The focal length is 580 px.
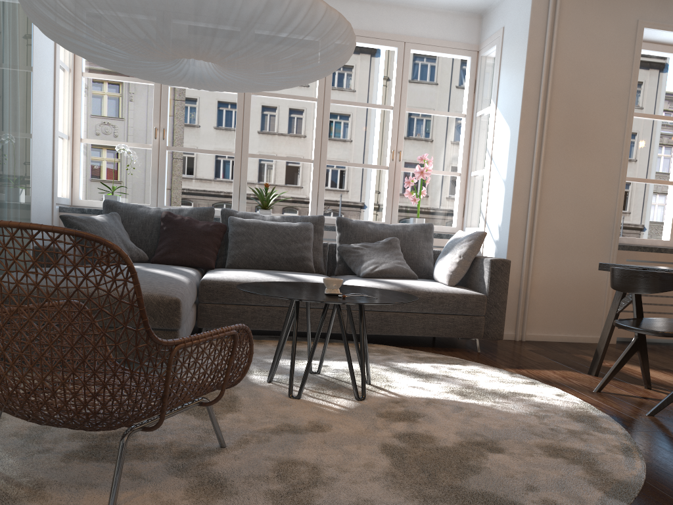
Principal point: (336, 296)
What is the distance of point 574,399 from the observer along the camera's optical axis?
286cm

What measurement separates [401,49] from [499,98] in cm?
102

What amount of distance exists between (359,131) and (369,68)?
599cm

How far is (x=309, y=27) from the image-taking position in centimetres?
231

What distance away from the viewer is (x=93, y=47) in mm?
2512

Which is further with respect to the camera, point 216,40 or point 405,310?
point 405,310

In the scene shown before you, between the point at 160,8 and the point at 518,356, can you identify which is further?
the point at 518,356

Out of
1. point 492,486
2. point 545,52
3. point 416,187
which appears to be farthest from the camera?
point 416,187

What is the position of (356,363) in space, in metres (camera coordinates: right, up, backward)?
(0.12, -0.39, -3.35)

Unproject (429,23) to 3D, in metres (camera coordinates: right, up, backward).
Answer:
(0.83, 2.43, -5.18)

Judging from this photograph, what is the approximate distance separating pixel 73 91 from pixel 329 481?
4.34 metres

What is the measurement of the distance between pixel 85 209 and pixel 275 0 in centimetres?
304

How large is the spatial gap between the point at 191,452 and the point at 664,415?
218 centimetres

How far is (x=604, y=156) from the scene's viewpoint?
15.0 feet

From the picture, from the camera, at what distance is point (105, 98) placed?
57.6 metres

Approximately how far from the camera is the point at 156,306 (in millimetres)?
2625

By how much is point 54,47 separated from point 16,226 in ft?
11.8

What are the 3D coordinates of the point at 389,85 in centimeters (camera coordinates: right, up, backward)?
(490, 1947, -5381)

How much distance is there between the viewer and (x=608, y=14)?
4453 millimetres

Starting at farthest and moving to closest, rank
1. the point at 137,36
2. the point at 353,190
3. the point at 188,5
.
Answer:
the point at 353,190, the point at 137,36, the point at 188,5

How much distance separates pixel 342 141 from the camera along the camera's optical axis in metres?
57.4

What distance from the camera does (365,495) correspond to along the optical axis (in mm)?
1652

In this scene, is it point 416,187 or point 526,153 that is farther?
point 416,187
